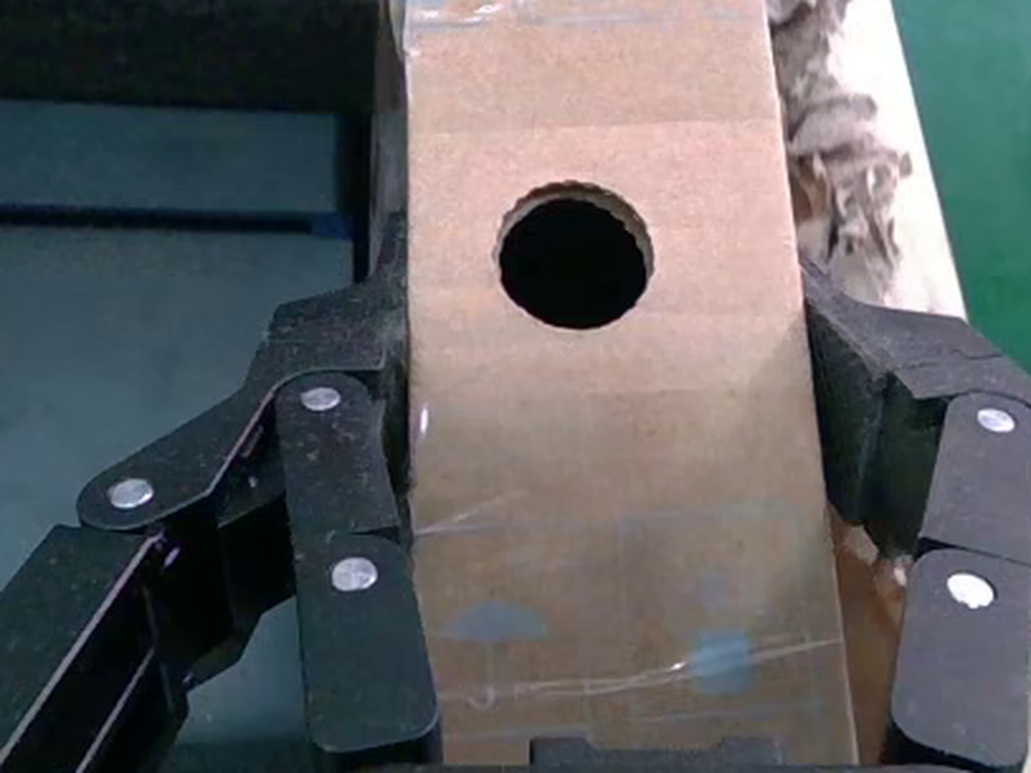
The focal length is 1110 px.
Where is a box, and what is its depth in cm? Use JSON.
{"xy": [626, 589], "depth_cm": 12.7}
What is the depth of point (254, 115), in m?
0.417
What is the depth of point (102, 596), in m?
0.092
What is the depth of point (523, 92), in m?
0.144
